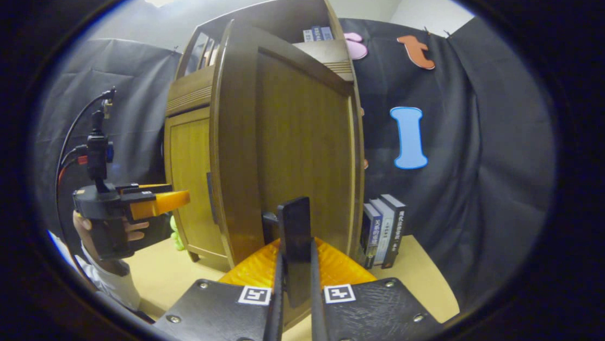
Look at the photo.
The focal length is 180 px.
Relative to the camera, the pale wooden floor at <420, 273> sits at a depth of 40.2 cm.
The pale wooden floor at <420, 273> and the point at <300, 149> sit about 64.0 cm from each other.
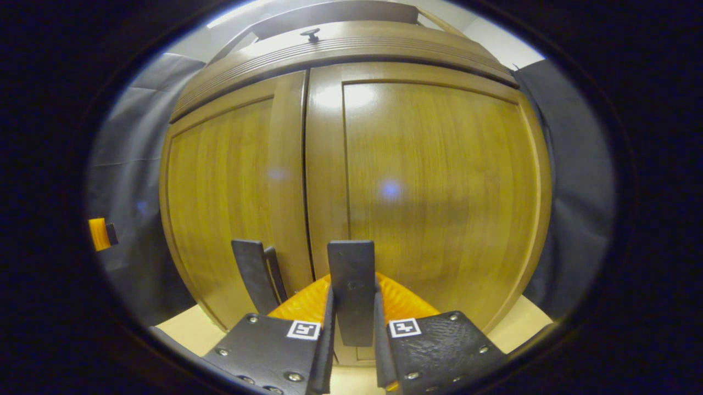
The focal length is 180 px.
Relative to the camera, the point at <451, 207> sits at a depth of 13.2 cm.
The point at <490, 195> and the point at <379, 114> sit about 13.0 cm from each other.
